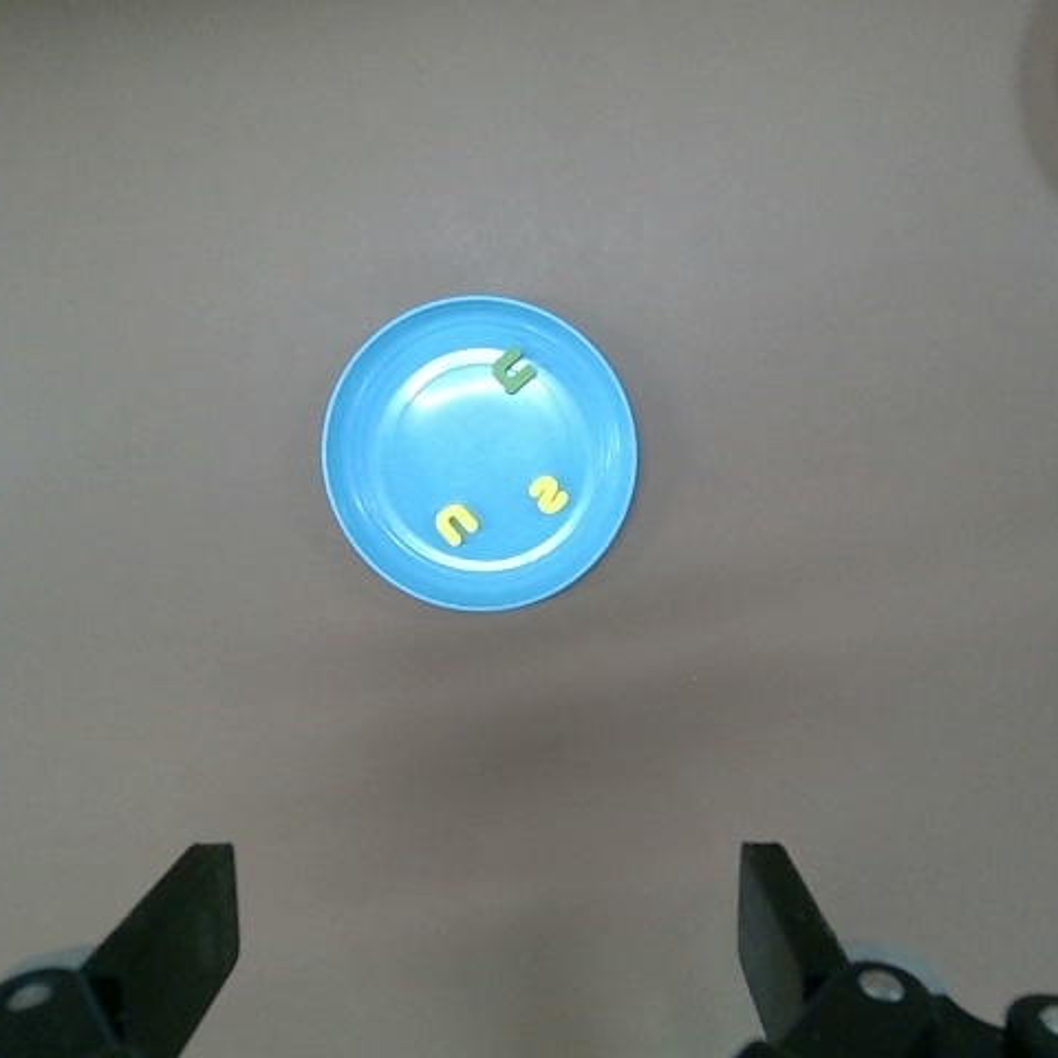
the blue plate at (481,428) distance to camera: 21.7 in
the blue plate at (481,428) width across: 7.7 in
